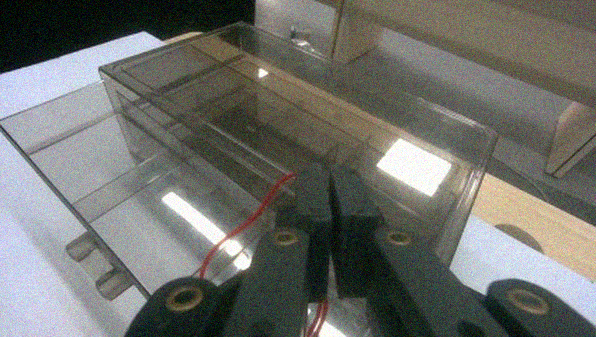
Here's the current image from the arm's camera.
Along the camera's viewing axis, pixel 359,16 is 145.4 centimetres out.
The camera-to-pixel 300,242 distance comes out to 6.8 centimetres.
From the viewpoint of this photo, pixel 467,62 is 204.1 centimetres away.
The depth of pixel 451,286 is 5.5 centimetres.
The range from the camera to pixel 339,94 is 23.3 centimetres.
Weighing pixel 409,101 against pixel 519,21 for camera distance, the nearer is pixel 409,101.
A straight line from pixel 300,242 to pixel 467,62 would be 239.3 centimetres long.
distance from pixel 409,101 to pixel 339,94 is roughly 5.1 centimetres
